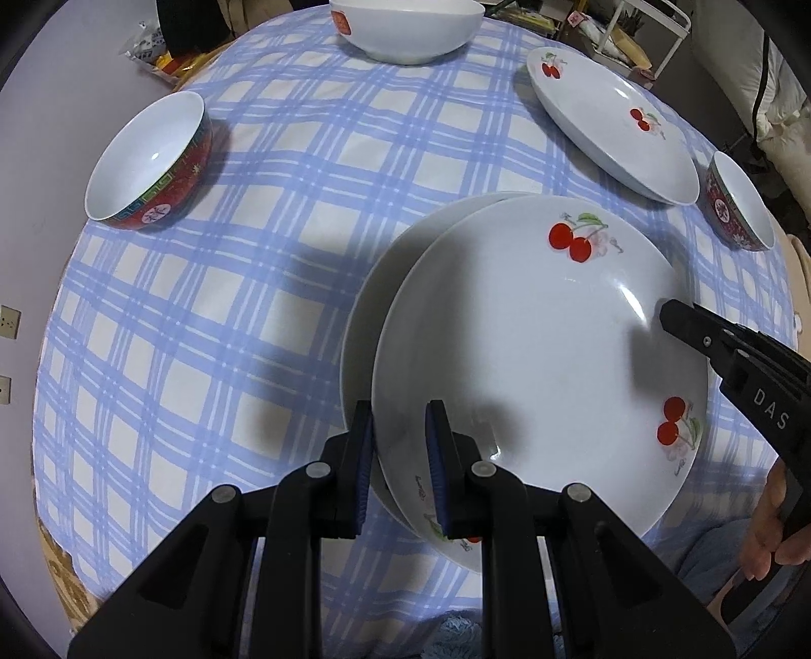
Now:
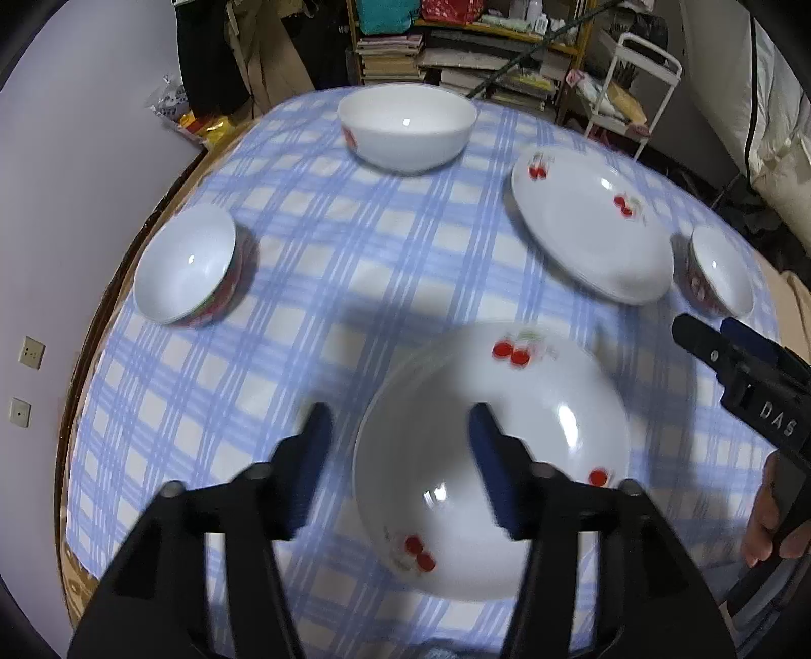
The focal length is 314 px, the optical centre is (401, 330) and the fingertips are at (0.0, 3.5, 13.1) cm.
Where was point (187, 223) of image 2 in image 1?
[153, 115]
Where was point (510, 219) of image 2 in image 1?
[526, 106]
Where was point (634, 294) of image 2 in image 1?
[664, 193]
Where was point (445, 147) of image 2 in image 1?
[450, 32]
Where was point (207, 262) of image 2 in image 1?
[169, 148]
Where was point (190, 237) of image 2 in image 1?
[155, 132]
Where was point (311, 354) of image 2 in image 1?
[289, 236]
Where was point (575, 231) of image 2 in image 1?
[594, 129]
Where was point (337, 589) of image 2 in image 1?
[330, 556]
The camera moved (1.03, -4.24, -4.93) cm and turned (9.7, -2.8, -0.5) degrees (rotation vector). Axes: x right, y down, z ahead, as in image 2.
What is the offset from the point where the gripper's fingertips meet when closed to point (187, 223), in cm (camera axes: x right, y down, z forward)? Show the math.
Same point in image 1: (153, 115)
Lens distortion: too large to triangulate
Depth by eye ≈ 22.3 cm
Right of the camera ≈ -19.3 cm
Down from the camera ≈ -9.6 cm
From the fingertips = (right, down, depth) - fingertips = (-19.3, -9.6, 22.3) - (0.0, 3.5, 13.1) = (-19.3, -13.1, 9.2) cm
Would the fingertips close on that exact spot? no
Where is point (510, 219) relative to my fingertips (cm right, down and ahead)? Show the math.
Same point in image 1: (526, 106)
Lens distortion: too large to triangulate
Depth by eye ≈ 25.6 cm
Right of the camera ≈ 9.8 cm
Down from the camera ≈ -9.9 cm
From the fingertips = (right, down, depth) - fingertips = (9.8, -9.9, 25.6) - (0.0, 3.5, 13.1) = (9.8, -13.4, 12.5) cm
Would the fingertips close on that exact spot? no
